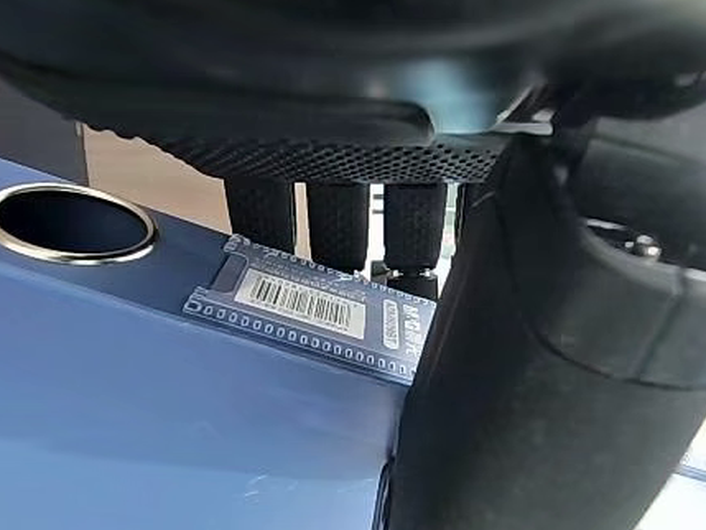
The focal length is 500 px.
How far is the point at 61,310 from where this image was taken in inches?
3.67

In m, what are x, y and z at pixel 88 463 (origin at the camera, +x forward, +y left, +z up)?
(0.117, 0.060, -0.045)

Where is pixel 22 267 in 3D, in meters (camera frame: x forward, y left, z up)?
(0.090, 0.057, -0.001)

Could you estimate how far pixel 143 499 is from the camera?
0.407ft

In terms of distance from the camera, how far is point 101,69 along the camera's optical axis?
0.194ft

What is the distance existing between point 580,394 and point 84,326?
0.085 meters

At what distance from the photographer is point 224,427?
110mm

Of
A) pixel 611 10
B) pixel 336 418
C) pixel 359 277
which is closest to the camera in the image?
pixel 611 10

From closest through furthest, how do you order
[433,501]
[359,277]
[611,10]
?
1. [611,10]
2. [433,501]
3. [359,277]

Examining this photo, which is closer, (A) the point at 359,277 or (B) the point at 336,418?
(B) the point at 336,418

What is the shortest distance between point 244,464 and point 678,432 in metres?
0.089

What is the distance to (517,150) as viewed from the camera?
2.44 inches

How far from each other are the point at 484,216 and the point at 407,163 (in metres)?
0.038

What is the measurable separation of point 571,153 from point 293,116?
0.033 m

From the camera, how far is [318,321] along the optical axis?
105 mm

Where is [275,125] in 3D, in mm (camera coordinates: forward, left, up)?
(64, 10, 17)

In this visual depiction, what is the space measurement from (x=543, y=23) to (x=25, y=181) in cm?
10.1

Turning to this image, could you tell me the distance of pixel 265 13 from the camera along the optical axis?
5.2 cm

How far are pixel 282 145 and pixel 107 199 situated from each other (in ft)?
0.155

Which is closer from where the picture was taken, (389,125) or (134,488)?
(389,125)

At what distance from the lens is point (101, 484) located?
12.1 centimetres

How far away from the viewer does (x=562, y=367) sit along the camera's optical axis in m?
0.060
